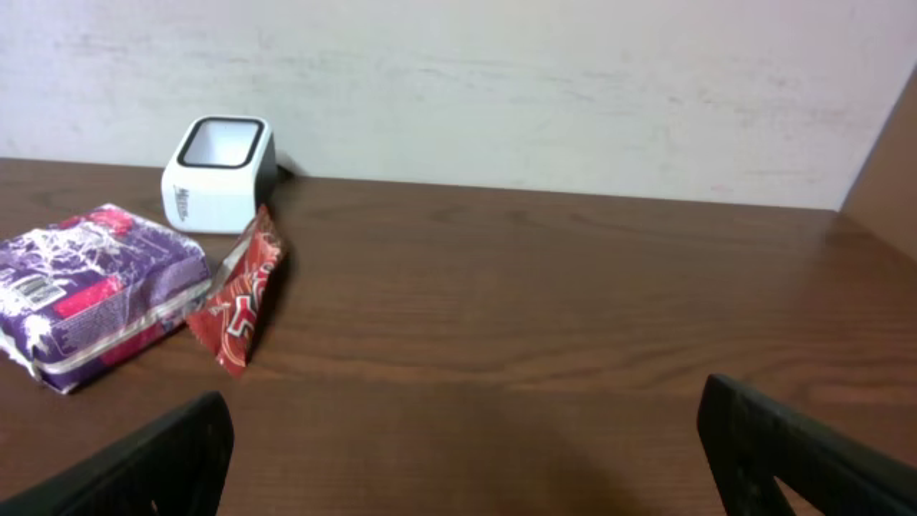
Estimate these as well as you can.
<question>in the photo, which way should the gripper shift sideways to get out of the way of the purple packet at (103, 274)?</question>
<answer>Right.</answer>
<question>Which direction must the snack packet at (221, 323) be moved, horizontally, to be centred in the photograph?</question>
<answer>Right.</answer>
